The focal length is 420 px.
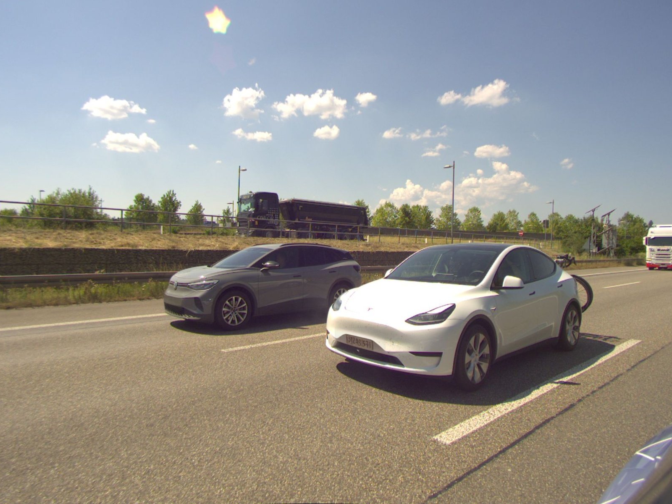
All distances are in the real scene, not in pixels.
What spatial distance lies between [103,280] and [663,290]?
19712 mm

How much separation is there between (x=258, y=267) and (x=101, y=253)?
29.3 feet

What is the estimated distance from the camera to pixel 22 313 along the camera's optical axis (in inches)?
360

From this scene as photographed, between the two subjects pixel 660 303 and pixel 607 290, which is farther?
pixel 607 290

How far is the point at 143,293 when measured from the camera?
12203 millimetres

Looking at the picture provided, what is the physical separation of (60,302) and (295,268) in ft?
21.8

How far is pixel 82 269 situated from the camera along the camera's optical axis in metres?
13.7

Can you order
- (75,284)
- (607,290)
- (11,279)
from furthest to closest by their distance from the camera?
(607,290) → (75,284) → (11,279)

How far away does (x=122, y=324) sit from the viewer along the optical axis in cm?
817

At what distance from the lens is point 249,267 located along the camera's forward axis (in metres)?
8.25

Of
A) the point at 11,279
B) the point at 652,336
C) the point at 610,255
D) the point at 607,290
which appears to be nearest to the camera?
the point at 652,336

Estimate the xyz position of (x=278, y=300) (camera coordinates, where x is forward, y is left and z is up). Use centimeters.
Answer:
(829, 116, -92)

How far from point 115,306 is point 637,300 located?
49.3ft

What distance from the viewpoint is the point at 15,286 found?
33.2ft

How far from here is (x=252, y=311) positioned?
783 cm

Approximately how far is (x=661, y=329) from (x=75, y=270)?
51.7 ft

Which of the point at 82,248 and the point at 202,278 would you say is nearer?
the point at 202,278

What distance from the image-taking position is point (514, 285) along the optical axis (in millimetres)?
5184

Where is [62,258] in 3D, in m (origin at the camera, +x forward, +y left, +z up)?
(13.27, 8.99, -0.21)

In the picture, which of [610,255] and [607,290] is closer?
[607,290]

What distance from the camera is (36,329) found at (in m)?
7.42

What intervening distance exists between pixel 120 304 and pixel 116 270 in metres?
4.22

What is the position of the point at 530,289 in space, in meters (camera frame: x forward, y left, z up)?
(5.64, -2.55, -0.47)
